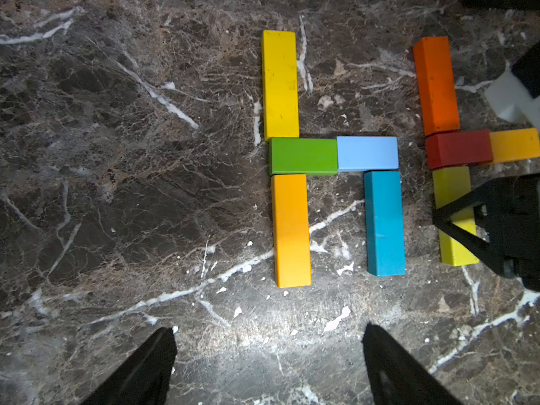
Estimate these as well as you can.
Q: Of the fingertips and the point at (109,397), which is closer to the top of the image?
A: the fingertips
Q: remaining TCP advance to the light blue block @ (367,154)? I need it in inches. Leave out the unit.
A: 5.9
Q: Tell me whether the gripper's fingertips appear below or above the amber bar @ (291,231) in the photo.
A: below
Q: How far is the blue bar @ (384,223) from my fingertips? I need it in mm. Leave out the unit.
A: 165
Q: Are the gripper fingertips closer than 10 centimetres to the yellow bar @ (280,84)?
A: no
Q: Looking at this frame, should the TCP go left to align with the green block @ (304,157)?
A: no
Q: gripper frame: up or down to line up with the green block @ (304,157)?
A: up
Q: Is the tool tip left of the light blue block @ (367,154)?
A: yes
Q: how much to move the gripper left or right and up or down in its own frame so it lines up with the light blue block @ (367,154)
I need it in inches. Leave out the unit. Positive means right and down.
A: (3.7, -1.1)
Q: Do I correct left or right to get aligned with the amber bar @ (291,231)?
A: right
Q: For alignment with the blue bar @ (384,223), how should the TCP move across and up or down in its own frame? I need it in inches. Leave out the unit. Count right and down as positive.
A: (4.3, 1.0)
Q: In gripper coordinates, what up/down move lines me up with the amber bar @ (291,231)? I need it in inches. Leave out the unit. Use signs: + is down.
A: 0.9
